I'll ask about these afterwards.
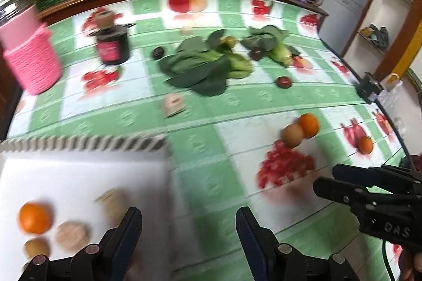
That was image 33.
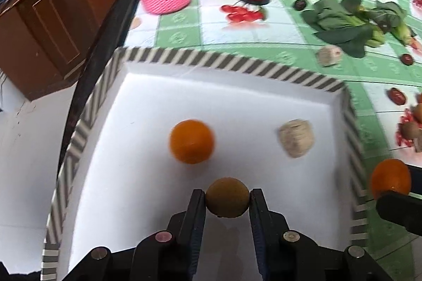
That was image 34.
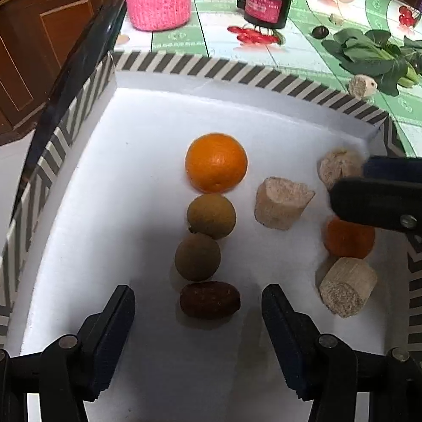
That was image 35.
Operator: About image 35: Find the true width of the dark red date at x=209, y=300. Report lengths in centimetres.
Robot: About 1.9 centimeters.
